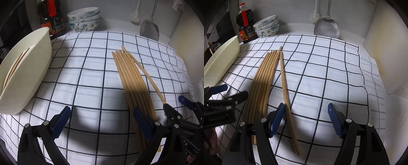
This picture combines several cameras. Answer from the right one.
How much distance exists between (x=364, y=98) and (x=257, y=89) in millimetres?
212

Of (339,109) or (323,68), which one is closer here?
(339,109)

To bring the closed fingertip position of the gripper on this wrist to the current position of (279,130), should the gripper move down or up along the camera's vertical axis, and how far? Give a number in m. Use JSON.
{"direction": "down", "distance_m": 0.032}

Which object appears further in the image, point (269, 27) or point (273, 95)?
point (269, 27)

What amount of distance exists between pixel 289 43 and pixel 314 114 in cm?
21.7

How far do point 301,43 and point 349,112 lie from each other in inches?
8.64

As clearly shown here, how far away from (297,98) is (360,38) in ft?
1.27

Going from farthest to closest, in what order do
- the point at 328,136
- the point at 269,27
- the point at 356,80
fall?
the point at 269,27, the point at 356,80, the point at 328,136

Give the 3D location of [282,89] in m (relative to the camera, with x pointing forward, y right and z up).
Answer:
(0.138, -0.042, -0.005)

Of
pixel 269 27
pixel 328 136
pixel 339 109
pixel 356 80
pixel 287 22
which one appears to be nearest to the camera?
pixel 328 136

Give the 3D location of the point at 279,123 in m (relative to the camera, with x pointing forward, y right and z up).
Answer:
(0.085, -0.034, -0.046)

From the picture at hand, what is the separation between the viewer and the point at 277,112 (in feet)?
0.29

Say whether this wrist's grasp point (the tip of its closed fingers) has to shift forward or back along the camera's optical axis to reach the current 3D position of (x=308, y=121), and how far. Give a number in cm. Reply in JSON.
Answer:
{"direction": "back", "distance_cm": 1.8}

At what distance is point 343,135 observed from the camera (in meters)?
0.06

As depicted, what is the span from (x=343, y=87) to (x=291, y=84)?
0.10 meters

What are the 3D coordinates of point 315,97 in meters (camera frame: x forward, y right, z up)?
(0.132, 0.016, -0.018)

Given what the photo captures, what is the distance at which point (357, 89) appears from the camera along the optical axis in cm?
13.5

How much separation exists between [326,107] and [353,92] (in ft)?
0.21

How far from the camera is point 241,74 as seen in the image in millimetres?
162

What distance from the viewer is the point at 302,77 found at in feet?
0.51

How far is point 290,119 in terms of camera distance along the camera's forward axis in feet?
0.36

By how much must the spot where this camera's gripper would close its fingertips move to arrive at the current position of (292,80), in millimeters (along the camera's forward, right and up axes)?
(21, -27, 48)

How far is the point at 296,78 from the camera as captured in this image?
0.15m

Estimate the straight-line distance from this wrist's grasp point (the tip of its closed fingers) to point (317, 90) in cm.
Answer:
3.6

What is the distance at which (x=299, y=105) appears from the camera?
125mm

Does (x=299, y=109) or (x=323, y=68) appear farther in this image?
(x=323, y=68)

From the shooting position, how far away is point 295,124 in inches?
4.30
